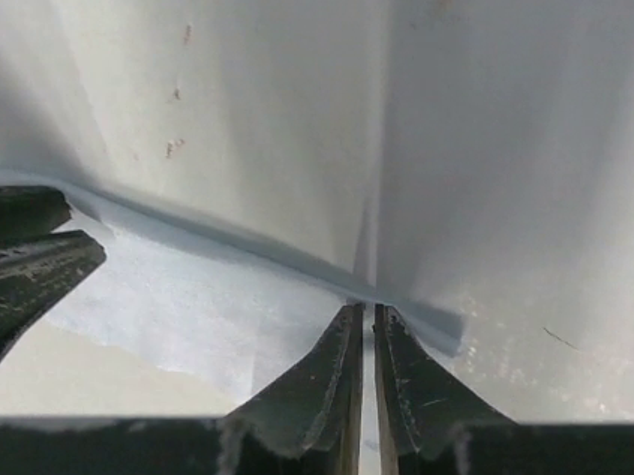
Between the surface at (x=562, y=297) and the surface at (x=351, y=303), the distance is 53mm.
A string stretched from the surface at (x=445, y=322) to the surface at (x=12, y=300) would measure 107mm.
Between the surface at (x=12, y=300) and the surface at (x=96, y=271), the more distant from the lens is the surface at (x=96, y=271).
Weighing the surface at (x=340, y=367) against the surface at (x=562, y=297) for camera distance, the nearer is the surface at (x=340, y=367).
